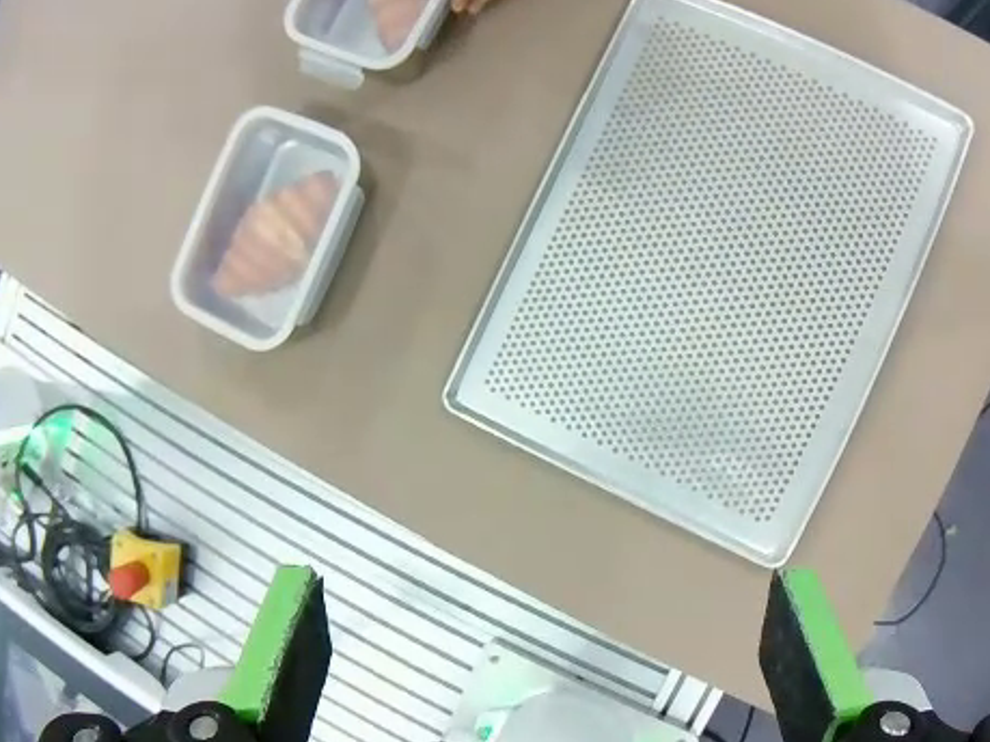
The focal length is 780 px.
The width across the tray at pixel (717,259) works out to 310 mm.
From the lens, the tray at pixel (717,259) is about 608 mm away.
